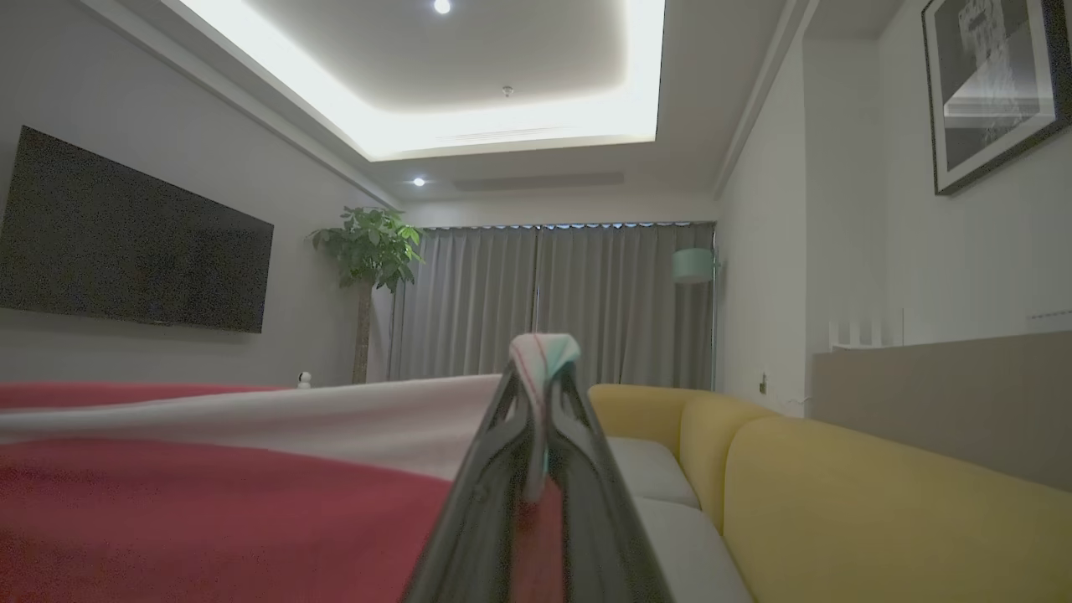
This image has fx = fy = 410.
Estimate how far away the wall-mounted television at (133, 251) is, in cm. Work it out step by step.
Real size ~ 71.5 cm
Endpoints: (125, 320), (143, 173)
Size in the image = sqrt((143 - 125)**2 + (320 - 173)**2) = 148 px
Distance from the camera = focal length * real size / size in the image = 410 * 71.5 / 148 = 198.1 cm
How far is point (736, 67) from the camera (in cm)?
213.2
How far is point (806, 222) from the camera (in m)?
1.549
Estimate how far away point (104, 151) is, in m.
1.810
